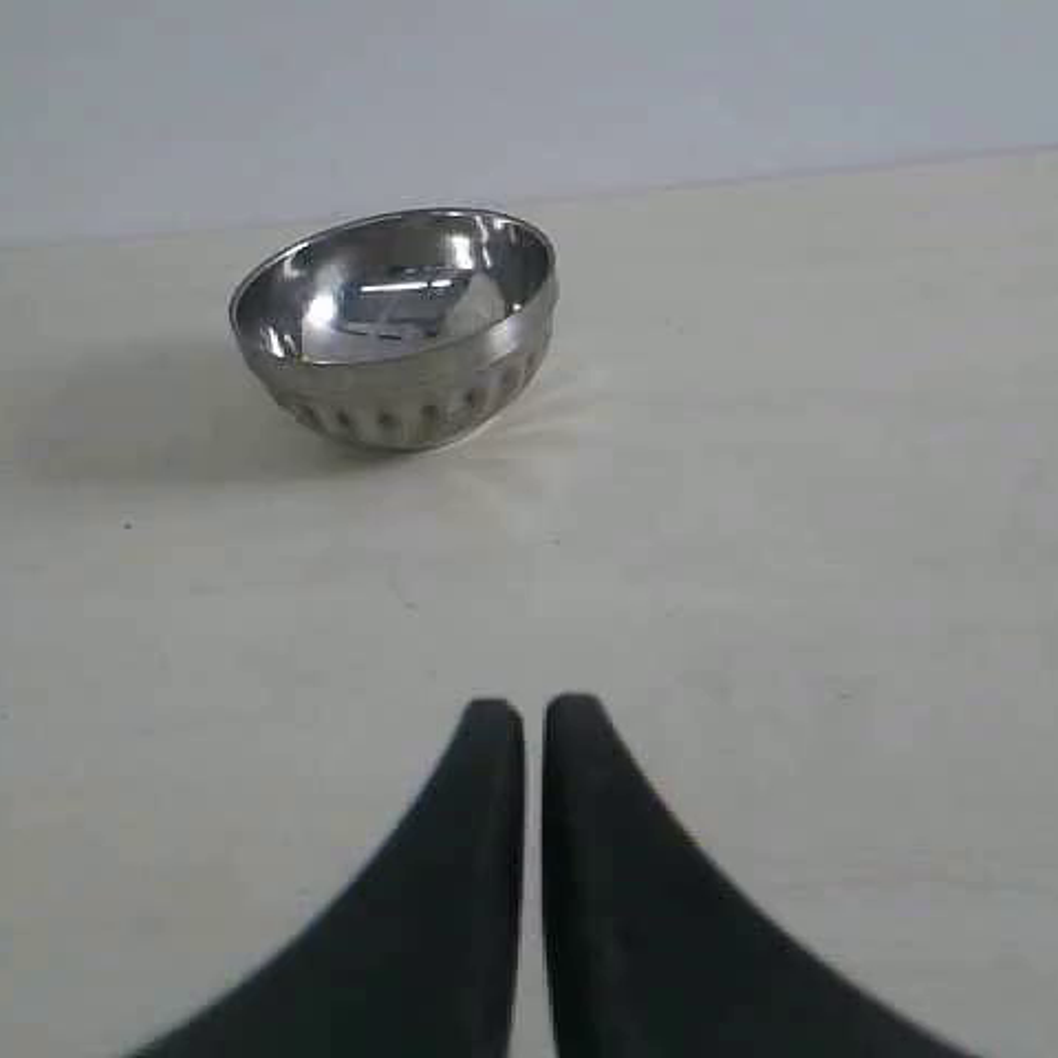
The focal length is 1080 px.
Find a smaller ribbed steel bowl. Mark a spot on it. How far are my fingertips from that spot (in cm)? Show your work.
Where the fingertips would meet: at (534, 774), depth ≈ 12.0 cm
Smaller ribbed steel bowl: at (400, 325), depth ≈ 48.0 cm
Ahead = object depth - fingertip depth = 48.0 - 12.0 = 36.0 cm
Right of the fingertips ≈ -6.1 cm
Down from the fingertips ≈ -10.3 cm
Straight-line distance = sqrt(ahead^2 + right^2 + down^2) = sqrt(36.0^2 + (-6.1)^2 + (-10.3)^2) = 37.9 cm
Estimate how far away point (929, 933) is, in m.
0.267
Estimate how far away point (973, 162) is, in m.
0.633
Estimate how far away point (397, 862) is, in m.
0.083
